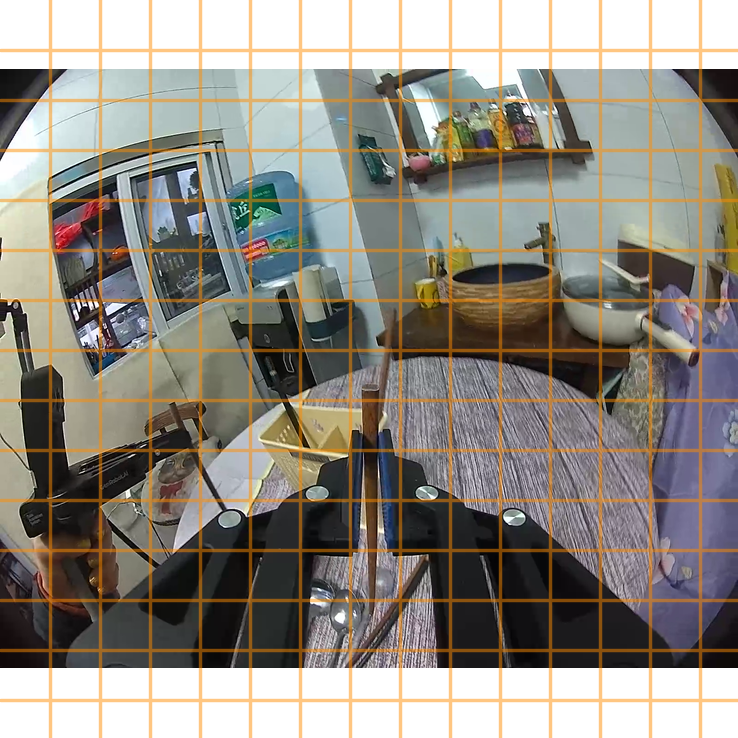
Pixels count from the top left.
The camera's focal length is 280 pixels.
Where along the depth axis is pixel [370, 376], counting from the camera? approx. 0.708 m
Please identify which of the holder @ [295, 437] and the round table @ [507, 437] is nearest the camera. the holder
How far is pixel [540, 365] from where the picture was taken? approx. 0.665 m
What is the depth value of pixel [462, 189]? approx. 0.925 m
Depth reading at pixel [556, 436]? approx. 0.374 m
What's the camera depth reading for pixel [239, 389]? approx. 1.090 m
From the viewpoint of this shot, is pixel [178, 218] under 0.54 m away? no
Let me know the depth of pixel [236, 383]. approx. 1.081 m
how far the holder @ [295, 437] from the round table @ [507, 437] approx. 0.323 m
